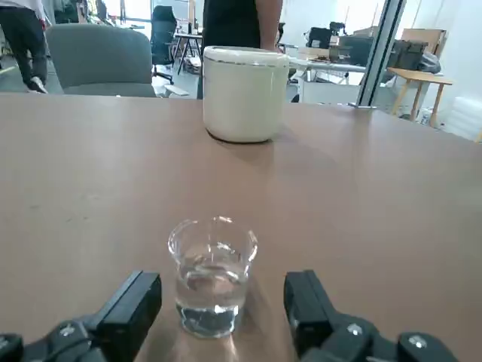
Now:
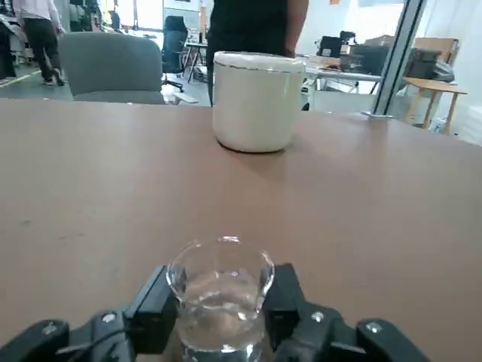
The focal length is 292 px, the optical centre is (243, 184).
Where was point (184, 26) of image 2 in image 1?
[172, 16]
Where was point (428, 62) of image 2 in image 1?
[416, 54]
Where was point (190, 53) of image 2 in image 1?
[179, 44]
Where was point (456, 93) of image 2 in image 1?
[441, 84]
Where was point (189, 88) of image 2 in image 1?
[179, 80]
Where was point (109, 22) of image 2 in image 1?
[95, 11]
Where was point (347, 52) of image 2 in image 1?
[336, 43]
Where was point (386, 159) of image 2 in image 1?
[368, 148]
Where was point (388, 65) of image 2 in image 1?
[373, 57]
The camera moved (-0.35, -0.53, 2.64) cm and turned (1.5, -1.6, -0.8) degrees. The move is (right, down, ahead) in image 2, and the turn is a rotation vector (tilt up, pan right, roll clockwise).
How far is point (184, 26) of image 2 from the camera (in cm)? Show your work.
Same point in image 1: (172, 16)
Lens distortion: small
Corrected for the turn = (172, 16) rotated by (-1.5, 1.6, 0.8) degrees = (184, 26)
Shift in x = 184 - 184 = 0 px, too small to triangulate
Depth by eye: about 509.2 cm
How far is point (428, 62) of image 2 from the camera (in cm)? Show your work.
Same point in image 1: (416, 54)
Lens distortion: small
Corrected for the turn = (416, 54) rotated by (-1.5, 1.6, 0.8) degrees = (427, 63)
Shift in x = 427 - 428 = -1 px, too small to triangulate
Depth by eye: about 252.6 cm
